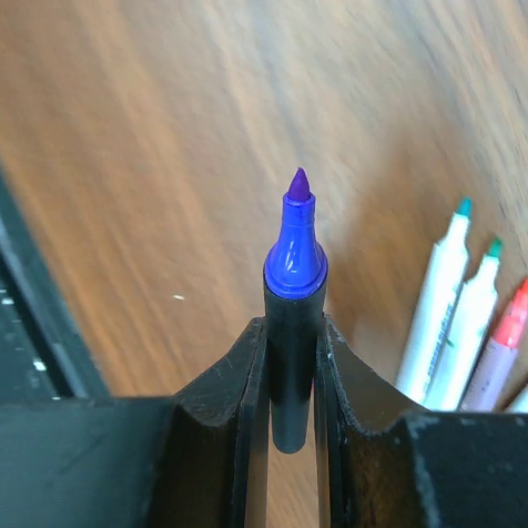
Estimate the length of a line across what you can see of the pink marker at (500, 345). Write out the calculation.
True size: about 1.1 cm
Edges: (490, 341), (517, 353)
Apparent size = sqrt((517 - 490)^2 + (353 - 341)^2) = 30 px
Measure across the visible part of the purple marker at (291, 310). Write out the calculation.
True size: about 1.5 cm
Edges: (265, 310), (322, 310)
Apparent size = 322 - 265 = 57 px
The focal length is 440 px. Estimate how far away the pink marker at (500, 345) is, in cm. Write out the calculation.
Distance from the camera = focal length * true size / apparent size = 440 * 1.1 / 30 = 16.1 cm
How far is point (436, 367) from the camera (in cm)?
17.7
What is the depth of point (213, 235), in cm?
19.9
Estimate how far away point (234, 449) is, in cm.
6.1
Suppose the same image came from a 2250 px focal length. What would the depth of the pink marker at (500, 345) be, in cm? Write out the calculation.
Distance from the camera = focal length * true size / apparent size = 2250 * 1.1 / 30 = 82.5 cm
